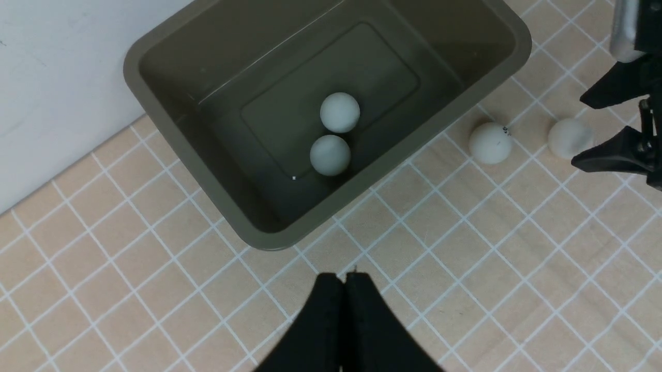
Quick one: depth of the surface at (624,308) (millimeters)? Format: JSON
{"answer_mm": 437}

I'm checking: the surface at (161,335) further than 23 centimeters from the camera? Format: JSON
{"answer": true}

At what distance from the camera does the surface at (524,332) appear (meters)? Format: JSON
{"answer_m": 0.432}

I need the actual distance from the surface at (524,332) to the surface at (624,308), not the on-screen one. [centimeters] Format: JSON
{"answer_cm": 9.8}

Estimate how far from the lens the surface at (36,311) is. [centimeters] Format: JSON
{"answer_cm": 43.8}

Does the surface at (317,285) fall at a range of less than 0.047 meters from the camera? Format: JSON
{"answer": false}

